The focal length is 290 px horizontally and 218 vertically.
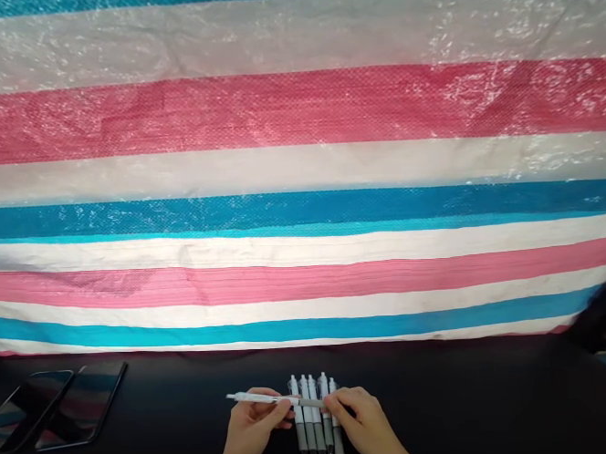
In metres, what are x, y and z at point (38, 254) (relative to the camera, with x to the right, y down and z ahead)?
(-0.360, 0.048, 0.364)

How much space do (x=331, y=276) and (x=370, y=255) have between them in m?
0.06

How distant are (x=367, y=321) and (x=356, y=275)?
0.446 feet

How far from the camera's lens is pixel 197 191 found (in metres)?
0.30

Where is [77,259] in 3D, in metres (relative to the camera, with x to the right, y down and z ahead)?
(-0.306, 0.056, 0.366)

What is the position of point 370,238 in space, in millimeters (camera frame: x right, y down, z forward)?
(79, 18, 345)

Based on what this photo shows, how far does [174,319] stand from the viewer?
1.263 feet

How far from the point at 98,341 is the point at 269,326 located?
11.63 inches

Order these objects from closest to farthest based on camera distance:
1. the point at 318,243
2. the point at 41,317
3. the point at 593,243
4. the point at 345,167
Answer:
the point at 345,167 < the point at 318,243 < the point at 41,317 < the point at 593,243

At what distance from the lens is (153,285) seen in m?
0.36

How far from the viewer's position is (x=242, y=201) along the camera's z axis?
12.32 inches

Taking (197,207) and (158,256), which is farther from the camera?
(158,256)

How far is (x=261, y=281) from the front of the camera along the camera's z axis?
14.65 inches

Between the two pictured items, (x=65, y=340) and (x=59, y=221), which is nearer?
(x=59, y=221)

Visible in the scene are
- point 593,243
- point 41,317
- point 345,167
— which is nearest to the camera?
point 345,167

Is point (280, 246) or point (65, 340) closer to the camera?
point (280, 246)

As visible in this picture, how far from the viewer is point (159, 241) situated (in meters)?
0.35

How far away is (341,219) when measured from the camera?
33.1cm

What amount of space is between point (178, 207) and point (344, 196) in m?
0.18

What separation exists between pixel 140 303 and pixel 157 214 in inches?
6.99

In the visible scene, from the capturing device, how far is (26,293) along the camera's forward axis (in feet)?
1.18

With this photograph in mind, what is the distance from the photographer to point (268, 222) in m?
0.32

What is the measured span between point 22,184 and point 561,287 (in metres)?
0.77
